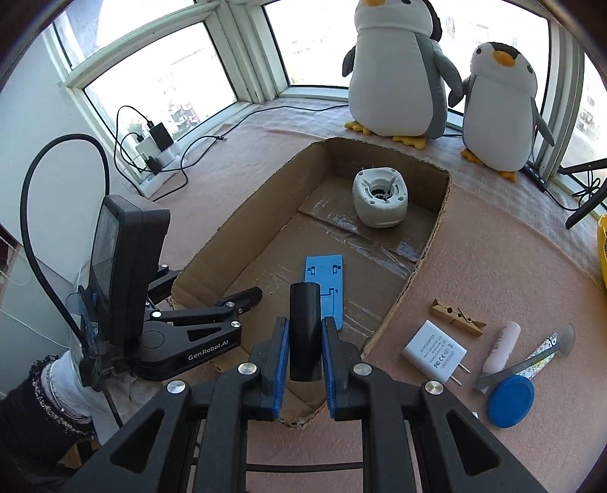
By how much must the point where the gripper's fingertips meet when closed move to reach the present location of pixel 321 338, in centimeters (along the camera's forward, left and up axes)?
(-0.8, -0.8, -0.4)

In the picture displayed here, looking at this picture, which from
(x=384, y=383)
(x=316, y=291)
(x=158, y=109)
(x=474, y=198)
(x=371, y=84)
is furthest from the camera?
(x=158, y=109)

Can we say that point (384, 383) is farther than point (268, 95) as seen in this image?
No

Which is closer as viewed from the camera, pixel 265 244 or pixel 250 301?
pixel 250 301

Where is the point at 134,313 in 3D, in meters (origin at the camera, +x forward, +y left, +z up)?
(0.104, 0.095, -0.028)

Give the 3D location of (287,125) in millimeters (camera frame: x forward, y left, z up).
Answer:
(436, 37, 293)

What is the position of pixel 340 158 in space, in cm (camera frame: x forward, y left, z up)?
(27.8, -4.6, 13.5)

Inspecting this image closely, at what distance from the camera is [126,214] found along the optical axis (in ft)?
0.286

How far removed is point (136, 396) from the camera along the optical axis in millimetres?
109

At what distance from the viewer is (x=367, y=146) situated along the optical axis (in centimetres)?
23.7

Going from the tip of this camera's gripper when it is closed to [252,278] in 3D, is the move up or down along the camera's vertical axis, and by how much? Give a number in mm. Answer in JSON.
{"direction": "up", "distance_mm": 21}

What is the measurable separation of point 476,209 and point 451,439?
0.285 metres

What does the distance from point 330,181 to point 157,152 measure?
16.63 inches

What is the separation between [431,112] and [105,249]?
412 millimetres

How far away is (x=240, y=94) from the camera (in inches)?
21.42

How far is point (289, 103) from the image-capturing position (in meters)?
0.511

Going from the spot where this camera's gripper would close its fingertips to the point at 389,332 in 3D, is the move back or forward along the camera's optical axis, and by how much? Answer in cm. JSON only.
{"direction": "forward", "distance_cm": 6.4}

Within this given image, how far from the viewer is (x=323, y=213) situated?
270 millimetres

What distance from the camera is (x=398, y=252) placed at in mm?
222

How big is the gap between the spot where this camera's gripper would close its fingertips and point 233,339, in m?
0.063

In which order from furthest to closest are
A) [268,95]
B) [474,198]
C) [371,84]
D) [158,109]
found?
[268,95]
[158,109]
[371,84]
[474,198]

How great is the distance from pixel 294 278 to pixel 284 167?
0.400ft

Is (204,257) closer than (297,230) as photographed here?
Yes

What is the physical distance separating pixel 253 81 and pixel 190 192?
0.402m

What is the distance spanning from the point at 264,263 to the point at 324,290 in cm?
8.0

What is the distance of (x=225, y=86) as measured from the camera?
508mm

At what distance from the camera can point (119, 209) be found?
0.295 ft
